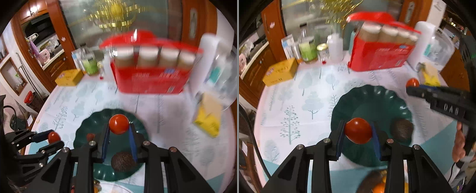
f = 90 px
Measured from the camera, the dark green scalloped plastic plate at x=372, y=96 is 0.29 meters away.
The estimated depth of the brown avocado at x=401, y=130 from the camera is 0.20 meters.
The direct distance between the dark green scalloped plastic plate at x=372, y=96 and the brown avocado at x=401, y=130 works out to 0.14 meters.
